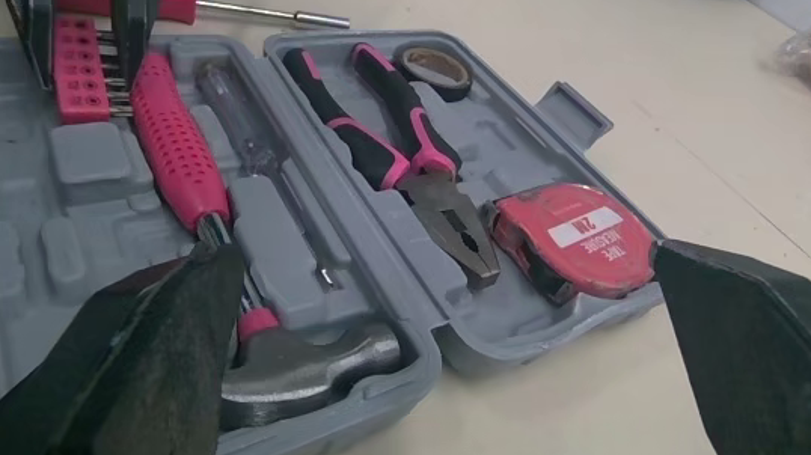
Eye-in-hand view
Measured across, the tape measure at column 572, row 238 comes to 6.3 centimeters.
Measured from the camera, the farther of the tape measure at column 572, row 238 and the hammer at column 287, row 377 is the tape measure.
